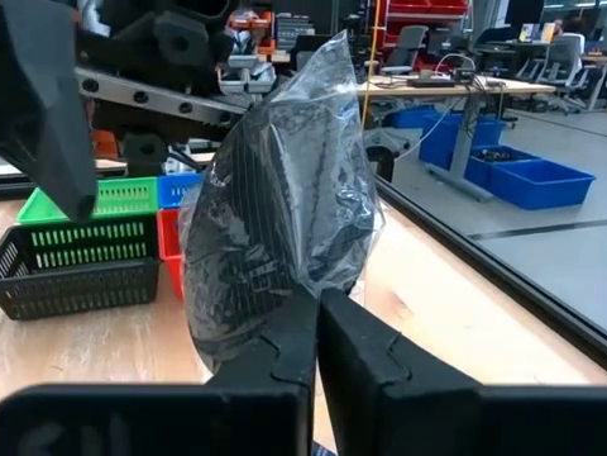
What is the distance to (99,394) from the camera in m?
0.03

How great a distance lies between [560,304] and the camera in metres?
0.41

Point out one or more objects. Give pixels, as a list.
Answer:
- clear-bagged dark pack (271, 202)

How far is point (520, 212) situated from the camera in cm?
272.7

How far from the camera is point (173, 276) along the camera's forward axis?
368 millimetres

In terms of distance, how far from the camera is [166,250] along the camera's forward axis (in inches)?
15.33

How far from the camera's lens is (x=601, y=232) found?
2508 mm

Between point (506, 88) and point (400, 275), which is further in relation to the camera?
point (506, 88)

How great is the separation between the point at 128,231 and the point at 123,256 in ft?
0.10

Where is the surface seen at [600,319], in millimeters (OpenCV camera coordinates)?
(1209, 376, 1756)

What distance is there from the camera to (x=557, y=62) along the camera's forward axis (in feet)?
15.14

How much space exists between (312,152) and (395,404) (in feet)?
0.25

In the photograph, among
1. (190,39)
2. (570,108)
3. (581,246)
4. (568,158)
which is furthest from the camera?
(570,108)

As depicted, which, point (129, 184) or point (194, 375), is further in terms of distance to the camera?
point (129, 184)

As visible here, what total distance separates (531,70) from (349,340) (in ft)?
17.92

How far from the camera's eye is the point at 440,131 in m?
3.30

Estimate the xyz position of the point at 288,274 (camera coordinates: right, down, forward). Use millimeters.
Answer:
(-4, 12, 110)

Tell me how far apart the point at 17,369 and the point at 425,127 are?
3.74 meters
